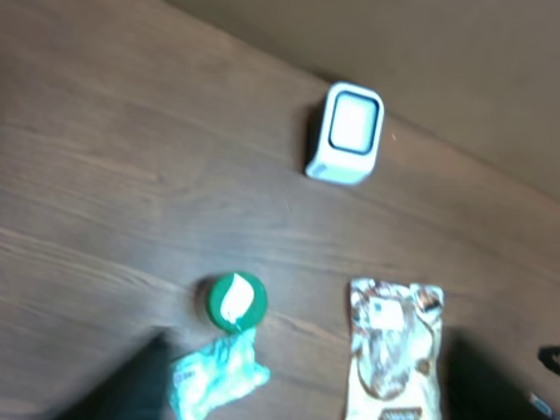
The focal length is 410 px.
(1) In terms of depth, which comes first from the camera: the point at (40, 78) or the point at (471, 120)?
(A) the point at (471, 120)
(B) the point at (40, 78)
Solution: (B) the point at (40, 78)
(2) how far away is the point at (63, 99) from the camera in this shot
(A) 0.517 m
(B) 0.261 m
(C) 0.367 m
(D) 0.186 m
Solution: (A) 0.517 m
(3) what is distance of the point at (355, 77) to the camera
(A) 0.644 m
(B) 3.830 m
(C) 1.167 m
(D) 2.115 m
Solution: (A) 0.644 m
(4) The point at (375, 395) is how far from the camera?
(A) 0.562 m
(B) 0.377 m
(C) 0.836 m
Solution: (A) 0.562 m
